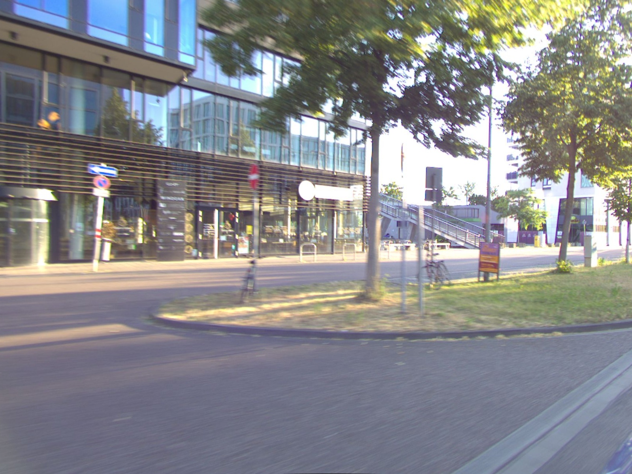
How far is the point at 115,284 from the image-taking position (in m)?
10.9

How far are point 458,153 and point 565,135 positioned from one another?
810 cm

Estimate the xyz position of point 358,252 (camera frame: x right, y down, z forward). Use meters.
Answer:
(2.75, 0.96, 25.08)

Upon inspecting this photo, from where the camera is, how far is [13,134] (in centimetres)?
1493

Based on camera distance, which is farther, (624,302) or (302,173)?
(302,173)

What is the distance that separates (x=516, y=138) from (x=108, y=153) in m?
16.6

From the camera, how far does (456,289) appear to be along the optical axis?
9.19 metres

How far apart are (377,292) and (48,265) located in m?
13.1

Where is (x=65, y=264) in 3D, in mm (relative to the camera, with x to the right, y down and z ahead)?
(-9655, 999, 15604)

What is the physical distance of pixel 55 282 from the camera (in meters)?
10.9

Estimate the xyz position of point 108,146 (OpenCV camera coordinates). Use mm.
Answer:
(-8731, -3666, 16891)

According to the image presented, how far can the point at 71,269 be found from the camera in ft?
44.8

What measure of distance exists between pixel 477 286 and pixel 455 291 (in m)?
1.15

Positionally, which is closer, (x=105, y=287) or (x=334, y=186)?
(x=105, y=287)

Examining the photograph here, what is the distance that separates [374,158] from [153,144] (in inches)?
515

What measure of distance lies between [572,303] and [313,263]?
460 inches

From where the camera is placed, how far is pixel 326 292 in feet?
30.5

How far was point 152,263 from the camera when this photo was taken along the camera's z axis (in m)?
16.2

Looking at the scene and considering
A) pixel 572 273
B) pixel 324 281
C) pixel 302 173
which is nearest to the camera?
pixel 324 281

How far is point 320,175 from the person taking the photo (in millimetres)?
23393

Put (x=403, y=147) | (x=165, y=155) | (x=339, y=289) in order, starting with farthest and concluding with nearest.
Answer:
(x=165, y=155), (x=339, y=289), (x=403, y=147)

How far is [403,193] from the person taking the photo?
6649 mm
